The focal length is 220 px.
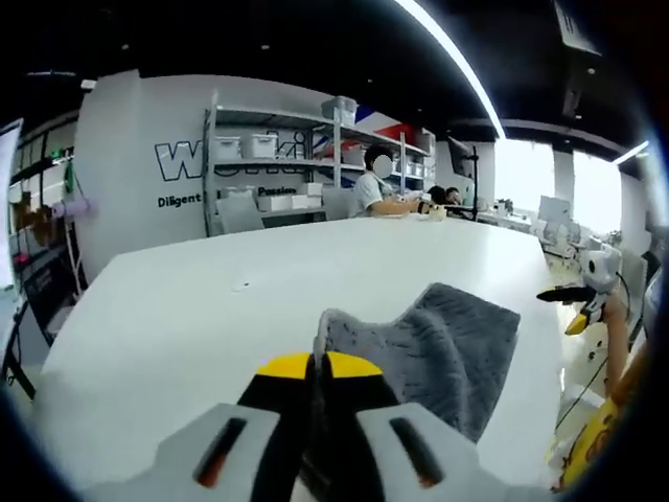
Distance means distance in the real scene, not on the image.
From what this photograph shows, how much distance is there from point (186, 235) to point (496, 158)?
20.619ft

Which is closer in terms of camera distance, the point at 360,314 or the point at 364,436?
the point at 364,436

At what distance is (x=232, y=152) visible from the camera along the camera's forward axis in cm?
190.7

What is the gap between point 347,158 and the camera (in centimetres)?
301.4

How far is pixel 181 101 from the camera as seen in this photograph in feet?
5.224

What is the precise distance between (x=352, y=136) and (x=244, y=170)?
67.66 inches

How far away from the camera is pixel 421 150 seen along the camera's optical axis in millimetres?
3923

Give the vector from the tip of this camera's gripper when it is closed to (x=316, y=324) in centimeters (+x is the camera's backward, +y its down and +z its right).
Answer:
(-22.0, 6.5, -2.1)

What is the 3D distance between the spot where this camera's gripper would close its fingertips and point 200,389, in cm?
19.9

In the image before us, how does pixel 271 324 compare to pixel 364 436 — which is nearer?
pixel 364 436

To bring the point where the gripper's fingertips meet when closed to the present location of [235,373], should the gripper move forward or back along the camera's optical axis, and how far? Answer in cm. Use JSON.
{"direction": "forward", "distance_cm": 10.2}

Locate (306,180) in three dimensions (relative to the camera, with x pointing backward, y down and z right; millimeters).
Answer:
(-2917, -999, -331)

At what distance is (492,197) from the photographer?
163.21 inches

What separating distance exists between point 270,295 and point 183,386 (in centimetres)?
26.6

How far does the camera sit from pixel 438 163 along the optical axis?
468.8cm

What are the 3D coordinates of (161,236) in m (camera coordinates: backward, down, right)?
(-1.874, -0.176, -1.834)

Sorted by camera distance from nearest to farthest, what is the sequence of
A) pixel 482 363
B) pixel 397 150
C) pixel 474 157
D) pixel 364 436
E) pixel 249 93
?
pixel 364 436 → pixel 482 363 → pixel 474 157 → pixel 249 93 → pixel 397 150

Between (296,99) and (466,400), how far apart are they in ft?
11.177

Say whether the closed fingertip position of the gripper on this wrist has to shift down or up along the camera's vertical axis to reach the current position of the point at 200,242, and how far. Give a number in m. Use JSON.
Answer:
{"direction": "up", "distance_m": 0.100}

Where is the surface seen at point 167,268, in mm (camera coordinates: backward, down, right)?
(-557, 47, -513)

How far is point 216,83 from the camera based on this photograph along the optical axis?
1.794 metres

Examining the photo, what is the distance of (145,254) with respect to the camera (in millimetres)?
689

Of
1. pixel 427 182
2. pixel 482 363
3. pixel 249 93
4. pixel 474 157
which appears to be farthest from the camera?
pixel 427 182

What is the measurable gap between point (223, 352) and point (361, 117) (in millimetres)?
4107

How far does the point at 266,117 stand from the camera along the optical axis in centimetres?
211.9

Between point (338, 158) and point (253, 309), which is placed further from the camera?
point (338, 158)

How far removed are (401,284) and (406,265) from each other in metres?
0.141
